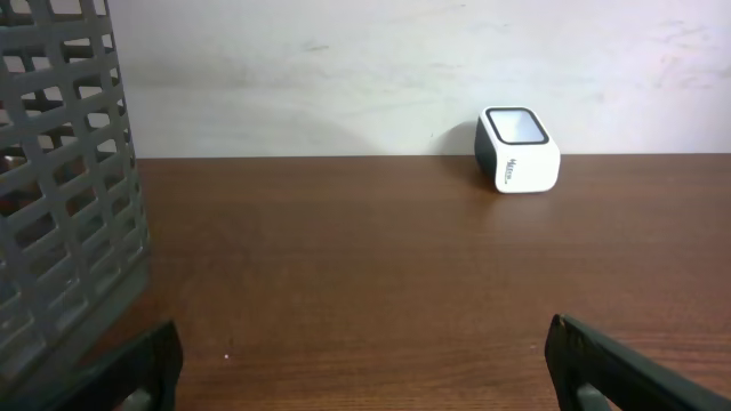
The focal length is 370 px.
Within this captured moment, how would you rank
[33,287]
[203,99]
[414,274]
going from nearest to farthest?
[33,287]
[414,274]
[203,99]

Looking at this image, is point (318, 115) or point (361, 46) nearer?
point (361, 46)

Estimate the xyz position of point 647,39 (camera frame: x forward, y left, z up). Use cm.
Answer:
(55.1, -42.1, 25.1)

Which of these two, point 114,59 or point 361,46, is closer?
point 114,59

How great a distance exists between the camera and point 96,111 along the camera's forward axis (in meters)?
0.257

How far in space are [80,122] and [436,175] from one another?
433mm

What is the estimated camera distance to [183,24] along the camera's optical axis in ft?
1.696

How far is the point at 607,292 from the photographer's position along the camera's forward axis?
0.347 metres

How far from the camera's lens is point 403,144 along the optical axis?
61.9 centimetres

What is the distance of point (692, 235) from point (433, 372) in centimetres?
38.0

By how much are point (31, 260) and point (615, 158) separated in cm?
75.3

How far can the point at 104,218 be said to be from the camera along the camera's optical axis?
0.275m

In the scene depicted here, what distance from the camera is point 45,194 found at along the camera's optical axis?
22.2 centimetres

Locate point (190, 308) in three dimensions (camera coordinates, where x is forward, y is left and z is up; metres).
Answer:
(0.322, 0.154, -0.089)

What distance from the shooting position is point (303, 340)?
0.295 meters

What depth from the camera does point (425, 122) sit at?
601 millimetres

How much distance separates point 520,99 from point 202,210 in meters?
0.499

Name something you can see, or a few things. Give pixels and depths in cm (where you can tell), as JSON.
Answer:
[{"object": "white barcode scanner", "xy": [516, 148], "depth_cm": 49.0}, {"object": "tall grey mesh basket", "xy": [57, 182]}]
